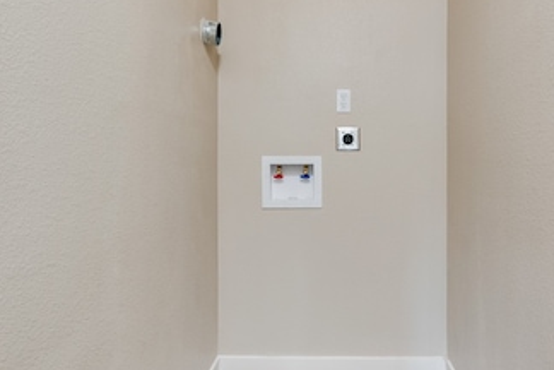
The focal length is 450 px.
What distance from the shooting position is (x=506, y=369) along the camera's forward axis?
1.41 metres

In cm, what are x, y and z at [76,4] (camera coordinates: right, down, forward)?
(-44, -41, 105)

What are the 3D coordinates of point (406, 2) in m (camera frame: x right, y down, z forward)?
(0.64, -0.90, 2.10)

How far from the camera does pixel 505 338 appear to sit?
4.65ft

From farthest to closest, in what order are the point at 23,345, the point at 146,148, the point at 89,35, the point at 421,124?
the point at 421,124 → the point at 146,148 → the point at 89,35 → the point at 23,345

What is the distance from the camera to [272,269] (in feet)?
7.56

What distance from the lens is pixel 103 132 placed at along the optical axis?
118cm

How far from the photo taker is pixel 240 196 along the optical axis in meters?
2.30

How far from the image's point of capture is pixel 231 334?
2.35 metres

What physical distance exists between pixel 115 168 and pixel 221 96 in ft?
3.57

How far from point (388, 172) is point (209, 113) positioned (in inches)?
35.4

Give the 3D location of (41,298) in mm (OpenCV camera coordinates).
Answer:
(-448, 215, 974)

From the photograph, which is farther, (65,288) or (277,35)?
(277,35)

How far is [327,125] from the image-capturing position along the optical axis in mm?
2199

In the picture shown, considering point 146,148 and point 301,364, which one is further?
point 301,364

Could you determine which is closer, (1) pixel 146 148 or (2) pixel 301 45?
(1) pixel 146 148

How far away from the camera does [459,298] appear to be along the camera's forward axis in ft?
6.47

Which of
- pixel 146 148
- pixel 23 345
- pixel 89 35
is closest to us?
pixel 23 345

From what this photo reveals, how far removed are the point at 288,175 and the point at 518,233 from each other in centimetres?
121

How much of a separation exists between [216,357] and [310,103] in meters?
1.31

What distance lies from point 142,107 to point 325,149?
1030 mm

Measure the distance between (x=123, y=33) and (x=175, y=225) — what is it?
27.9 inches

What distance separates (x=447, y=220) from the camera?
2.15 meters
